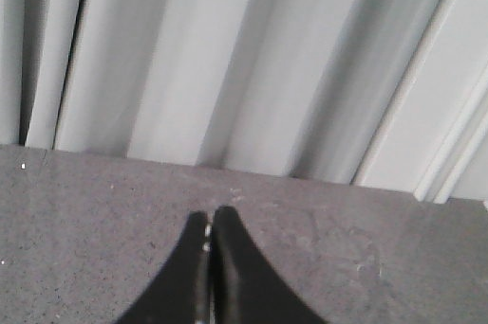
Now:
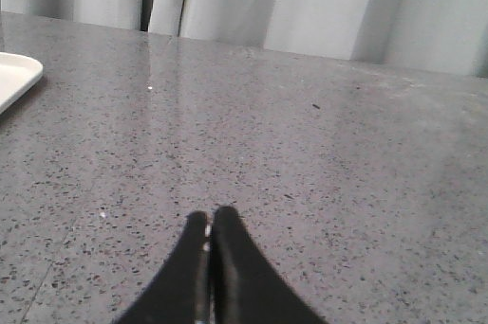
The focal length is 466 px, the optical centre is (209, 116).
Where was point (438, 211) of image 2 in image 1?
out of view
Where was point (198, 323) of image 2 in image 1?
on the gripper
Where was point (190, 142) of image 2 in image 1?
[47, 310]
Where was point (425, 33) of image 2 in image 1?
[253, 143]
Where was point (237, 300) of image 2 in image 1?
on the gripper
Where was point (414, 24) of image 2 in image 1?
[245, 135]
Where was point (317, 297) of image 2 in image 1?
out of view
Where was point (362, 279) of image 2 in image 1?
out of view
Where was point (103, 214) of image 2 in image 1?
out of view
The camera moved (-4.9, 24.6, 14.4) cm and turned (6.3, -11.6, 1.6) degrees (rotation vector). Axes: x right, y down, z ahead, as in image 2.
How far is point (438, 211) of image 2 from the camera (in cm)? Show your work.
In image 1: out of view, so can't triangulate
Depth by eye ≈ 31.0 cm
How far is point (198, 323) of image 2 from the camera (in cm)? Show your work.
In image 1: it moves with the camera, so can't triangulate
Depth by eye ≈ 6.8 cm
